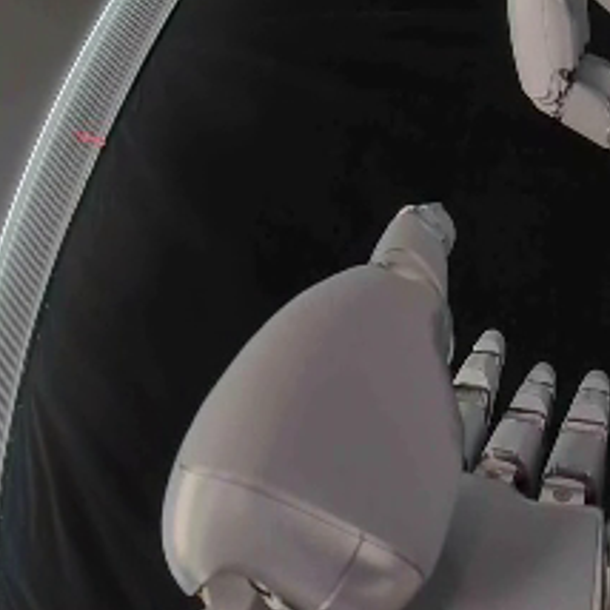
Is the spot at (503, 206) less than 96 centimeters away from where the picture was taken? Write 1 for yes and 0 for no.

1

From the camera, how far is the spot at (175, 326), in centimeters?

92 centimeters

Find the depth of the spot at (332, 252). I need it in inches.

30 inches

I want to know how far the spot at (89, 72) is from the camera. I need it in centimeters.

118 centimeters

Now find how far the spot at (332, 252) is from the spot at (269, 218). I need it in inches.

7 inches

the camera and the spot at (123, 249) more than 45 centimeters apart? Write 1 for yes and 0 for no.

1

